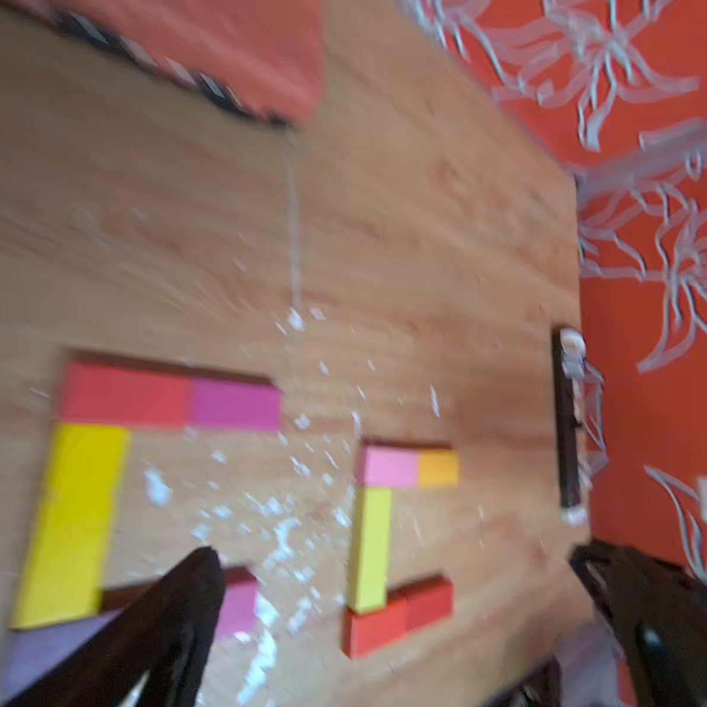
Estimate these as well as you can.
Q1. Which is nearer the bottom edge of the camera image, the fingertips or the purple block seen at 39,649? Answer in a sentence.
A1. The purple block seen at 39,649 is nearer the bottom of the camera image than the fingertips.

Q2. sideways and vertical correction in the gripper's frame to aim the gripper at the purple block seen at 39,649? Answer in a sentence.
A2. The in-plane displacement from the gripper axis to the purple block seen at 39,649 amounts to 7.0 inches left and 4.7 inches down.

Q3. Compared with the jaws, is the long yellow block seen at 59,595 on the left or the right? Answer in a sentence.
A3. Aligning the TCP with the long yellow block seen at 59,595 requires a shift to the left.

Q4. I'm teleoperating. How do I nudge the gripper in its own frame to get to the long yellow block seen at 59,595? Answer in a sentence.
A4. In the end effector's own frame, reaching the long yellow block seen at 59,595 takes a move of 6.9 inches left, 4.1 inches down and 2.3 inches forward.

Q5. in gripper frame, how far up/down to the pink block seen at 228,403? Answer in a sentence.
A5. For the arm to point straight at the pink block seen at 228,403, its up/down shift in the gripper's own frame is 2.5 inches down.

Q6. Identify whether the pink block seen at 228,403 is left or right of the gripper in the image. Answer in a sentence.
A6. Relative to the end effector, the pink block seen at 228,403 falls on the left.

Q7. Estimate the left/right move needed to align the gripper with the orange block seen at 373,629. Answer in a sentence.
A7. The side offset from the fingertips to the orange block seen at 373,629 works out to 1.3 inches left.

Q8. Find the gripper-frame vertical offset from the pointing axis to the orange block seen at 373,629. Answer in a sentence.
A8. The gripper's vertical error to the orange block seen at 373,629, expressed in its own frame, is 9.9 inches down.

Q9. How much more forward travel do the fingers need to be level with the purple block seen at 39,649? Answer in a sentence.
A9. The gripper's remaining advance to be level with the purple block seen at 39,649 is 1.7 inches.

